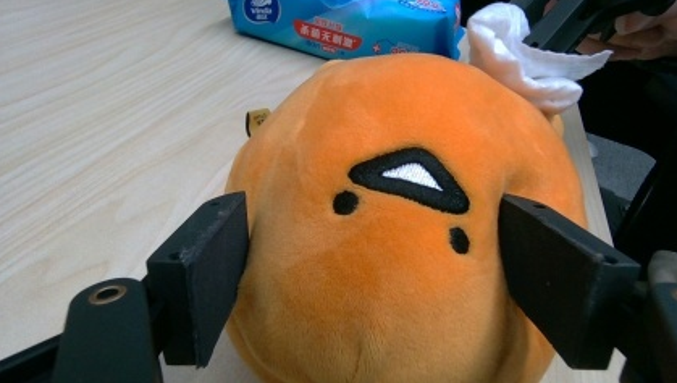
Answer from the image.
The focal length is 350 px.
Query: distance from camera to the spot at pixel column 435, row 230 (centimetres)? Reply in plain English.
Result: It's 8.1 centimetres away.
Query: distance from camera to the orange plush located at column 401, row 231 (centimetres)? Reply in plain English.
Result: It's 8.0 centimetres away.
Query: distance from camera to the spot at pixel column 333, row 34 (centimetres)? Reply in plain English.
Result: It's 29.4 centimetres away.
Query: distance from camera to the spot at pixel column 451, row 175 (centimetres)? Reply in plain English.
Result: It's 8.5 centimetres away.
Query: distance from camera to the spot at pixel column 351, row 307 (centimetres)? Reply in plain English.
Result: It's 7.5 centimetres away.
